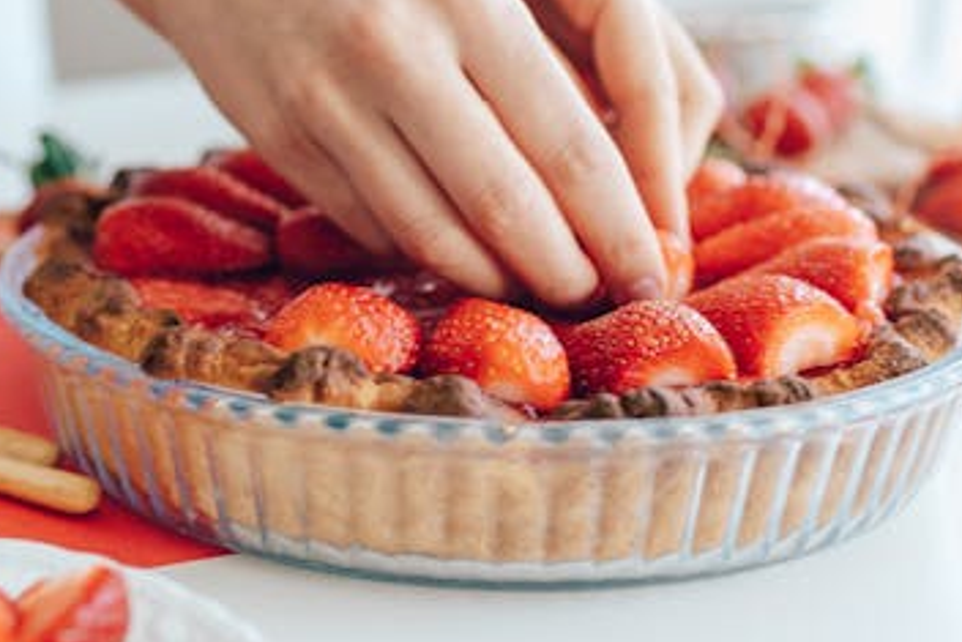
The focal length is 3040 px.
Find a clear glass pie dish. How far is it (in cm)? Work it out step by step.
Pixel: (496, 471)
Opposite edges: (61, 438), (922, 479)
Size in pixels = sqrt((922 - 61)^2 + (479 - 438)^2) = 862 px
Actual size: about 20.5 cm
Distance from the camera = focal length * actual size / size in pixels = 3040 * 20.5 / 862 = 72.3 cm
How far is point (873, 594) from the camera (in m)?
0.734
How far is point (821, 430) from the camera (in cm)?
71.2
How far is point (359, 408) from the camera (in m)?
0.713
